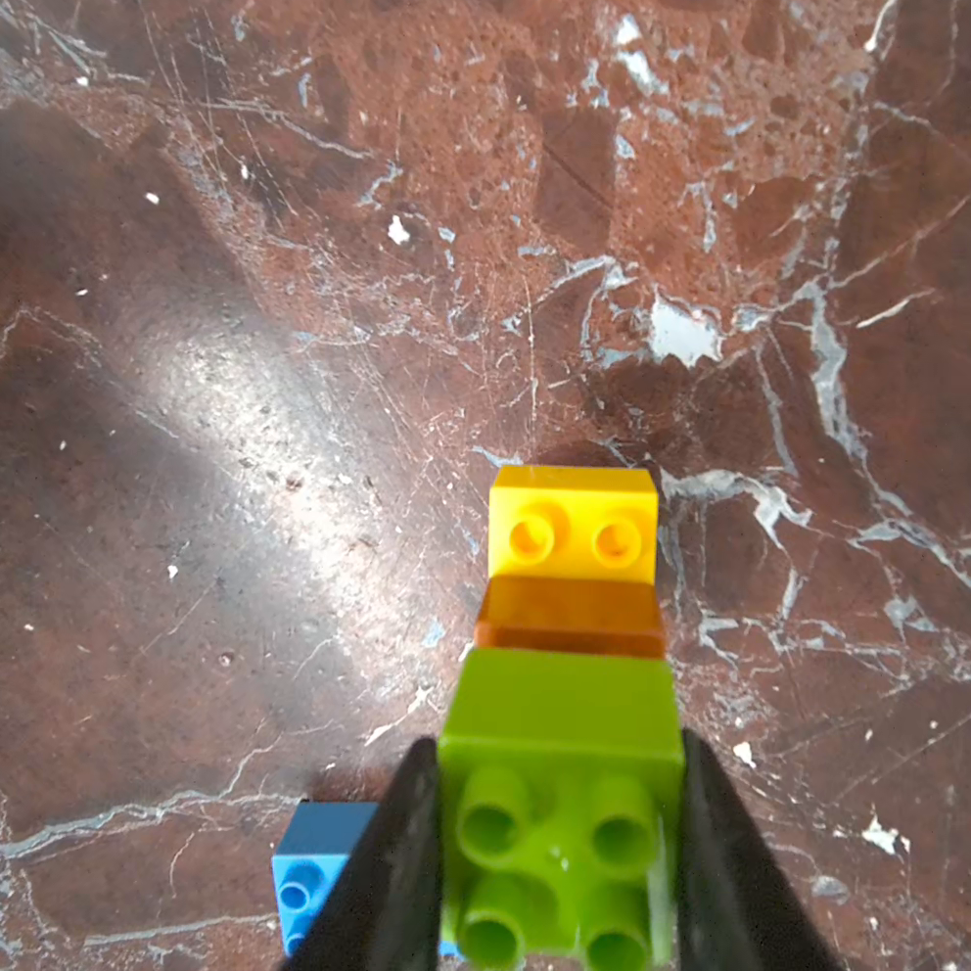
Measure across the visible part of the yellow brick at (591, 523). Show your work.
Actual size ≈ 3.1 cm
Edge pixels: (491, 519), (655, 526)
Size in pixels = sqrt((655 - 491)^2 + (526 - 519)^2) = 164 px
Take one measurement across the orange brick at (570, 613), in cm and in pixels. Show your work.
Actual size ≈ 3.2 cm
Edge pixels: (480, 608), (661, 620)
Size in pixels = sqrt((661 - 480)^2 + (620 - 608)^2) = 181 px
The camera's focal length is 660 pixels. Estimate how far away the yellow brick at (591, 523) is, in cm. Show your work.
Distance = focal length * actual size / size in pixels = 660 * 3.1 / 164 = 12.5 cm
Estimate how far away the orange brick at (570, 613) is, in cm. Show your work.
Distance = focal length * actual size / size in pixels = 660 * 3.2 / 181 = 11.7 cm
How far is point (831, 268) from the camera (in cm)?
17.0
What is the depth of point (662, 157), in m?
0.166
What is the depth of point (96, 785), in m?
0.206
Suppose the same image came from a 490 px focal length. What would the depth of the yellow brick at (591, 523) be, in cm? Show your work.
Distance = focal length * actual size / size in pixels = 490 * 3.1 / 164 = 9.3 cm
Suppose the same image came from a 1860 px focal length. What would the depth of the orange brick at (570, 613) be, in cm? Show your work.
Distance = focal length * actual size / size in pixels = 1860 * 3.2 / 181 = 32.9 cm
